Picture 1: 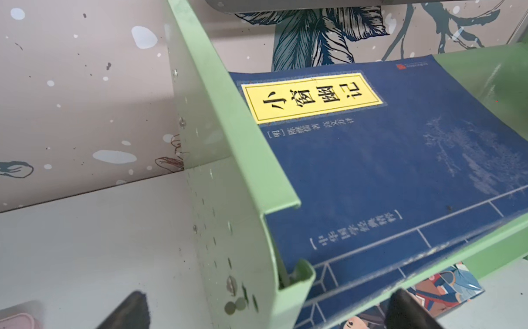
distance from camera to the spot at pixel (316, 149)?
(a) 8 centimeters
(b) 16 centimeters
(b)
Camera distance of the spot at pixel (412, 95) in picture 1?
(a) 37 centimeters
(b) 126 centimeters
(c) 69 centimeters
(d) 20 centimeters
(d)
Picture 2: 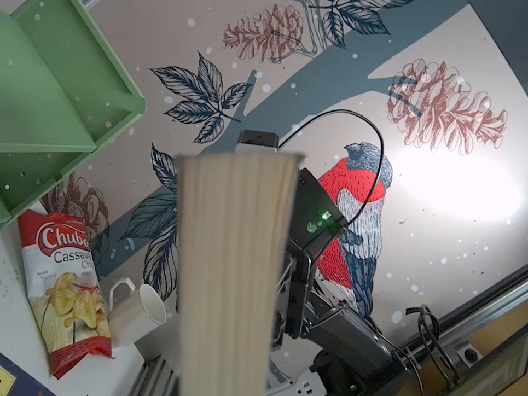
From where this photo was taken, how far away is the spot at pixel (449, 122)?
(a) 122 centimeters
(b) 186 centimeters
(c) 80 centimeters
(c)
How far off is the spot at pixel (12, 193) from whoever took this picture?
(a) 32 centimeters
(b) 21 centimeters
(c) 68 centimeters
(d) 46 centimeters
(d)
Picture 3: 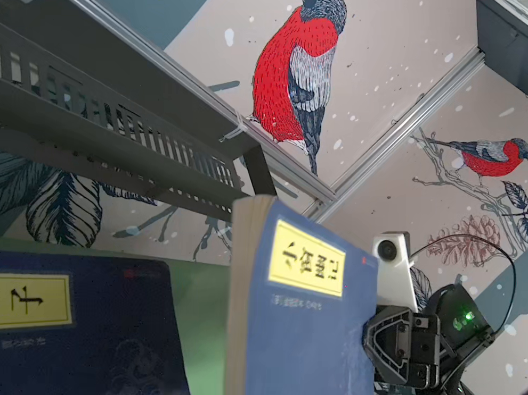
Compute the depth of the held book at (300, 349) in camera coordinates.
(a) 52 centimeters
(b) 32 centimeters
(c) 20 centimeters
(c)
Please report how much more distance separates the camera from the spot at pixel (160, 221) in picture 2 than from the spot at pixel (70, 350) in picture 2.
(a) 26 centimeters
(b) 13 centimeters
(a)
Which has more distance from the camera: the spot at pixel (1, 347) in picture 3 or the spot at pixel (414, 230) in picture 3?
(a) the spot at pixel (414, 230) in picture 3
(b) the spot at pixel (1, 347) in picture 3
(a)
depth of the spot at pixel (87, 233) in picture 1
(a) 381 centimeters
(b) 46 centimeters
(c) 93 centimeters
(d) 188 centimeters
(b)
